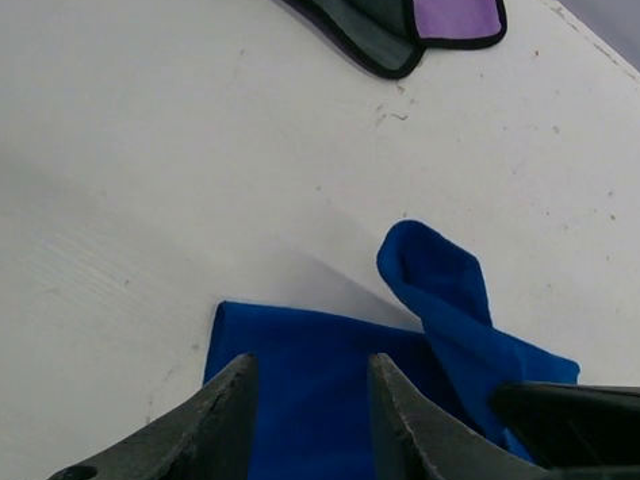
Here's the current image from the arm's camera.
Question: I need to know: is the flat blue cloth at <309, 449> over 87 centimetres from the camera? Write 1 for yes and 0 for no.
Answer: 0

Question: How far apart are point <550, 364> and the flat blue cloth at <309, 449> in real space, point to point, in cm? Round it. Say it as you would aloud.
Answer: twenty-two centimetres

Question: Tell me the distance between the camera and point <355, 134>. Answer in cm. Round it. Say it as you would aloud.
Answer: forty-five centimetres

Question: How much is the distance from point <619, 75> to point <355, 134>, in cm? Round it. Say it as you would aloud.
Answer: thirty-six centimetres

Question: Checking: how far is point <3, 196> from my camera right now, in cm? Round it. Say it as you would aloud.
Answer: thirty-four centimetres

Question: Can you tell me which is farther away, point <529, 475> or point <550, 364>?
Answer: point <550, 364>

Question: Depth-wise, point <616, 185> or point <383, 364>: which comes first?
Answer: point <383, 364>

Question: Give me the range from the camera to point <619, 75>. Answer in cm. Round it. Say it as you would aloud.
Answer: sixty centimetres

